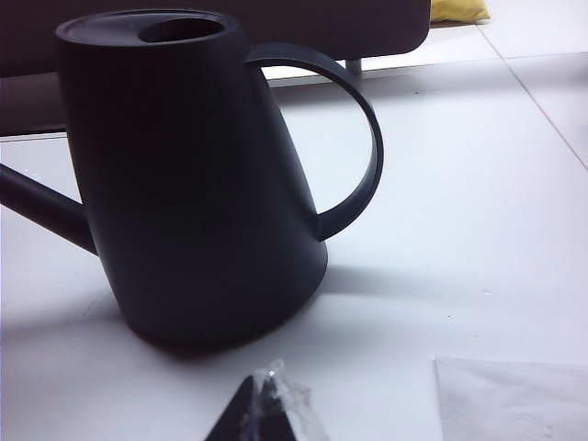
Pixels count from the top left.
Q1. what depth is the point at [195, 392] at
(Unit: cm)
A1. 23 cm

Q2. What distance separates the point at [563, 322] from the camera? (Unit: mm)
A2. 237 mm

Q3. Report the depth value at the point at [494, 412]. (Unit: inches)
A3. 8 in

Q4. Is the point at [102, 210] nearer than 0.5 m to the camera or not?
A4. Yes

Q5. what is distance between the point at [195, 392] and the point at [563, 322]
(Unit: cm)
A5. 21 cm

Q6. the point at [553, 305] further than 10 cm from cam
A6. Yes

